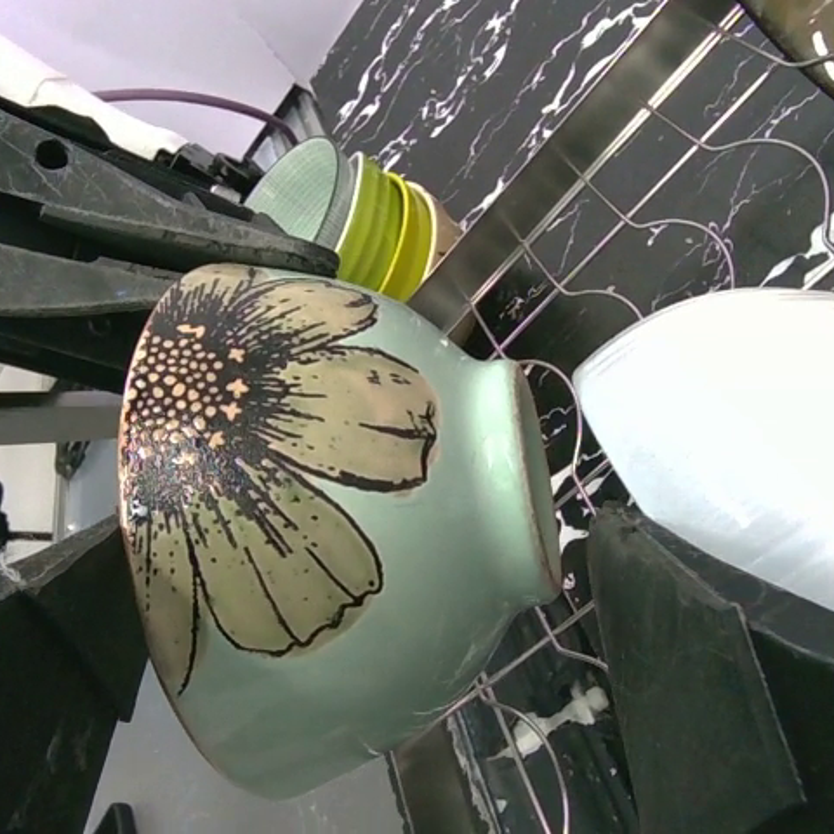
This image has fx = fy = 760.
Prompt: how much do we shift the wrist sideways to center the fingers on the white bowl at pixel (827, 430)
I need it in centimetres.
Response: right: 8.1

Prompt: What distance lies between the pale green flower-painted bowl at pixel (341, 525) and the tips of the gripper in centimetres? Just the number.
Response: 2.6

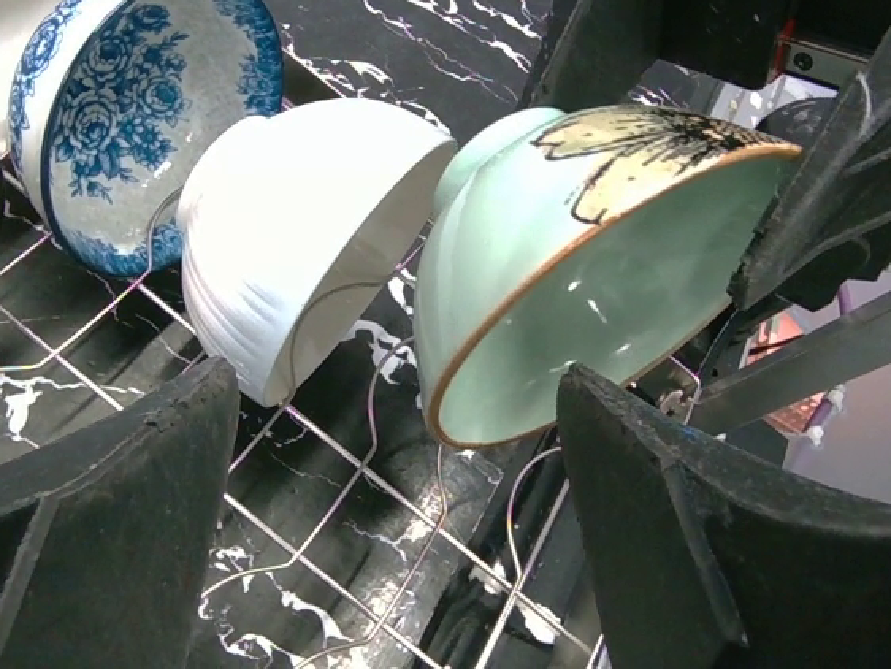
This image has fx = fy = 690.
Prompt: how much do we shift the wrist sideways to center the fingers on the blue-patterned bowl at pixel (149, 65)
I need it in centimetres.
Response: left: 10.4

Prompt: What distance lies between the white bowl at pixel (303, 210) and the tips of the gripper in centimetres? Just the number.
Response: 6.9

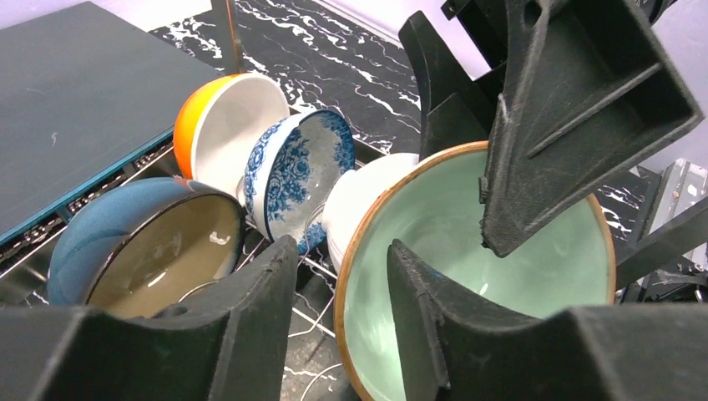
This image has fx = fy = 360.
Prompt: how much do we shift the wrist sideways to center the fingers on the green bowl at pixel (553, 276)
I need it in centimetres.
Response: right: 9.5

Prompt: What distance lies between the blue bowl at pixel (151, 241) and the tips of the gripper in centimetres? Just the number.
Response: 15.2

